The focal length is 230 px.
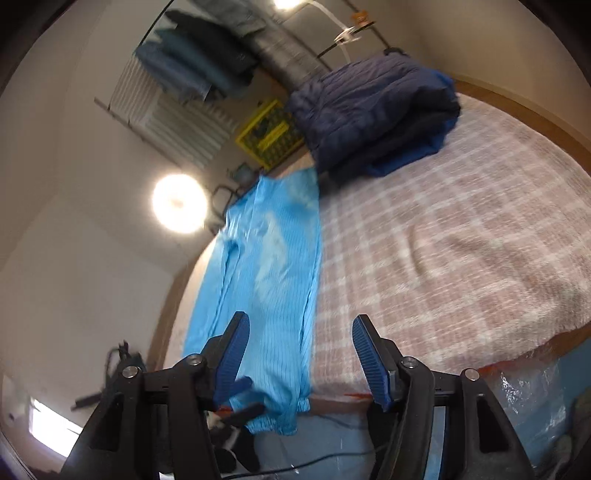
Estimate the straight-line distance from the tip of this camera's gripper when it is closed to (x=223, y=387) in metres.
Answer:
0.067

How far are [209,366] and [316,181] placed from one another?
16.22 inches

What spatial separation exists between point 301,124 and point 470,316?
41.5cm

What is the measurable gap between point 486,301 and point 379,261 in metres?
0.130

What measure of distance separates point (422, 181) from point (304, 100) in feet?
0.996

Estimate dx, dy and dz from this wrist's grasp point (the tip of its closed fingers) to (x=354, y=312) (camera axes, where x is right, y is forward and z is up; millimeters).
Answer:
(58, 107, -24)

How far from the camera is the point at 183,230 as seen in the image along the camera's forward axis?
1016 millimetres

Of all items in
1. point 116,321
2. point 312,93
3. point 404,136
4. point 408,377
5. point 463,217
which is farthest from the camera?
point 116,321

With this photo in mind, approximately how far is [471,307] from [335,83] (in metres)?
0.421

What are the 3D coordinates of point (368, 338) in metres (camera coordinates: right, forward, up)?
(0.030, 0.091, -0.035)

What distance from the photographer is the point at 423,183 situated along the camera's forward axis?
9.92 inches

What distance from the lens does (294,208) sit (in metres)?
0.440

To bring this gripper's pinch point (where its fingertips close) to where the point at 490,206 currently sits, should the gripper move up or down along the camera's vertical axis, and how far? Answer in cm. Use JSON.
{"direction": "up", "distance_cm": 8.8}

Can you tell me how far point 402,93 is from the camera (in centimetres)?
21.5

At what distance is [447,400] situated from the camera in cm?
5.6

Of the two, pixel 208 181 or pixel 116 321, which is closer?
pixel 208 181

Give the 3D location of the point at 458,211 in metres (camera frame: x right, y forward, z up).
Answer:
(0.171, 0.197, 0.048)

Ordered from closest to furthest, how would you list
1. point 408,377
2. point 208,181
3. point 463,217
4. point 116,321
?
point 408,377, point 463,217, point 208,181, point 116,321

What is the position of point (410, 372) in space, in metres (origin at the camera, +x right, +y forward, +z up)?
(0.038, 0.065, -0.040)

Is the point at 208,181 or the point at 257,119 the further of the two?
the point at 208,181

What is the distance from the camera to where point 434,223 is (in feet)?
0.705

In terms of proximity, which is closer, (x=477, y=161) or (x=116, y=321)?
(x=477, y=161)

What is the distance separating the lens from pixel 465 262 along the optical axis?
0.551ft

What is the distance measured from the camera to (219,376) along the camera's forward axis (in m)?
0.069

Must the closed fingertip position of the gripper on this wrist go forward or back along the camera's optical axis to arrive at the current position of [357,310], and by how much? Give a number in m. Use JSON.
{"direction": "forward", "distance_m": 0.106}

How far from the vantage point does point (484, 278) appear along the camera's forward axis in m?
0.147

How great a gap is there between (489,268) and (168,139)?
4.958 feet
